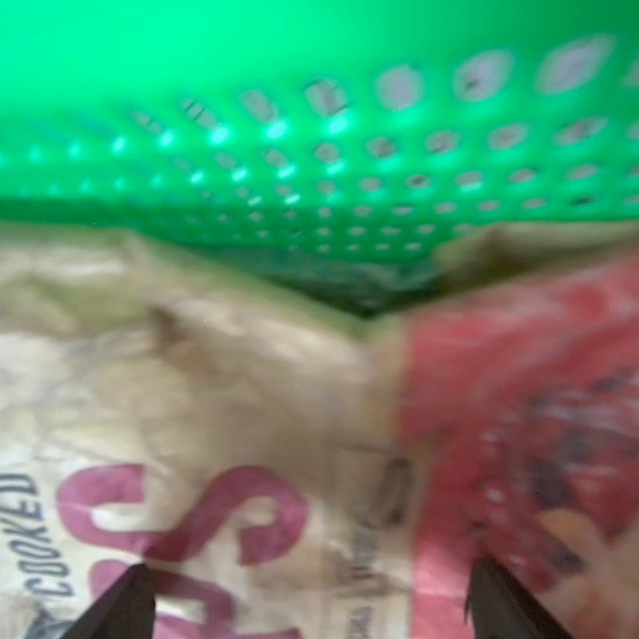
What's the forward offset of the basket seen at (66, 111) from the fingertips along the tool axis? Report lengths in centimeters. about 0.5cm
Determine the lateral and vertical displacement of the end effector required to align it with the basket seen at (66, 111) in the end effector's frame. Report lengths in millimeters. left: 36mm, up: 89mm
